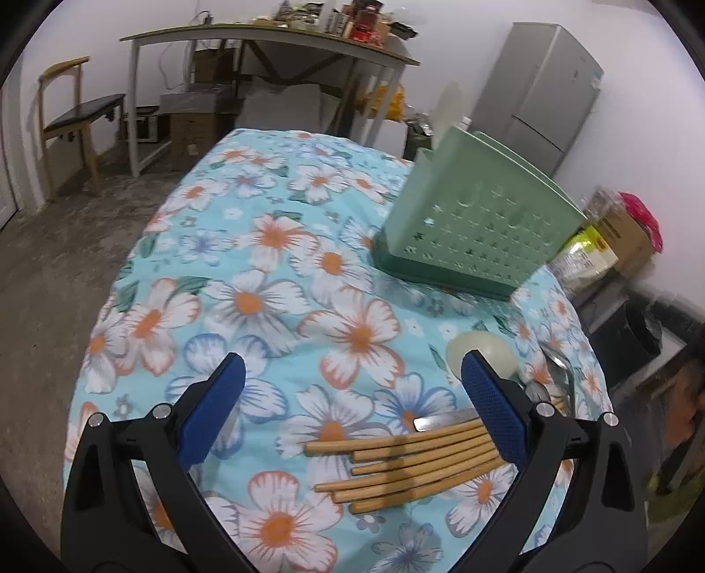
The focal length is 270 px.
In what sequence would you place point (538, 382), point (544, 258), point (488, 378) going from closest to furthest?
1. point (488, 378)
2. point (538, 382)
3. point (544, 258)

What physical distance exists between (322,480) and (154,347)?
12.4cm

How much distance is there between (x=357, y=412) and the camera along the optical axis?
0.152 metres

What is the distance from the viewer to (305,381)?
6.07 inches

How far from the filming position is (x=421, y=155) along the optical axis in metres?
0.205

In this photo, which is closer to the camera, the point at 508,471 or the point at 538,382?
the point at 508,471

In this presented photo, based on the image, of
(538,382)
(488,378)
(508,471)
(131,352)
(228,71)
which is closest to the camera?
(488,378)

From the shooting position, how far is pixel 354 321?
18.7cm

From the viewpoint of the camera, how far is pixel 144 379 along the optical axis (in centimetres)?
11.6

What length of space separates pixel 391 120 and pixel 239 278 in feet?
6.223

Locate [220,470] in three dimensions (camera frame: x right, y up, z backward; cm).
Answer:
(-6.9, -9.8, -10.1)

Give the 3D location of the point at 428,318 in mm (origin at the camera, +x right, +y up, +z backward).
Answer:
(62, -31, -219)

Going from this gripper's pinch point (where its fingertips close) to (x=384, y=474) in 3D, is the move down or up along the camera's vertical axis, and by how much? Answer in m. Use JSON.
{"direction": "down", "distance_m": 0.078}

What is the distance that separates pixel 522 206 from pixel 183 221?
0.305 m

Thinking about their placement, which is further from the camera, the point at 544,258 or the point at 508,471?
the point at 544,258

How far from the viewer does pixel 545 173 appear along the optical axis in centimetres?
165.6

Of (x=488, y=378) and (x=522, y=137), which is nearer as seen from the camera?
(x=488, y=378)

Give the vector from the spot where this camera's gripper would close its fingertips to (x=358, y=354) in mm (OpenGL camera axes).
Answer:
(3, -14, -46)

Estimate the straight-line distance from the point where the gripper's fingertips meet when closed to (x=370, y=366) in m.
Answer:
0.051

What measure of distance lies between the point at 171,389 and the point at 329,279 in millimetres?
133

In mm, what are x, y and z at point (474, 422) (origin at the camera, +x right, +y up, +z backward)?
(89, -105, -167)

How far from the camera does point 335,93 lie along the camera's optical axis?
1.422 m

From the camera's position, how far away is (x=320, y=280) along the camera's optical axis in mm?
197

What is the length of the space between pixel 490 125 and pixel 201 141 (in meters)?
1.935

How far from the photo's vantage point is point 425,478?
5.14 inches

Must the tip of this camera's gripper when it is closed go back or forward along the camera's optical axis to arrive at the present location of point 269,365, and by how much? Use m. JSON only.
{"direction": "forward", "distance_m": 0.022}

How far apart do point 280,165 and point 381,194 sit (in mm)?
133
